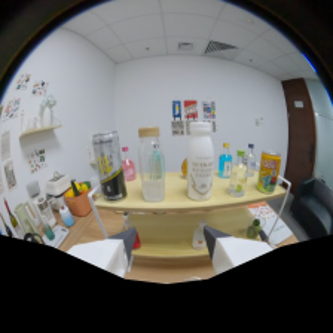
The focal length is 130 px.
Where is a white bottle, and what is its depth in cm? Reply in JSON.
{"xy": [199, 161], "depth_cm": 22.3}
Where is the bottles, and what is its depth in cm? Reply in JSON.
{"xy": [199, 171], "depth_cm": 22.8}
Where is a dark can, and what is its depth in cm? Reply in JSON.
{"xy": [109, 167], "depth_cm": 23.1}
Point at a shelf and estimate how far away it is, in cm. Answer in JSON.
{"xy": [186, 202], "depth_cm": 24.5}
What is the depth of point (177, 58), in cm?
160.7
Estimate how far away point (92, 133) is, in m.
1.36
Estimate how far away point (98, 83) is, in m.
1.32
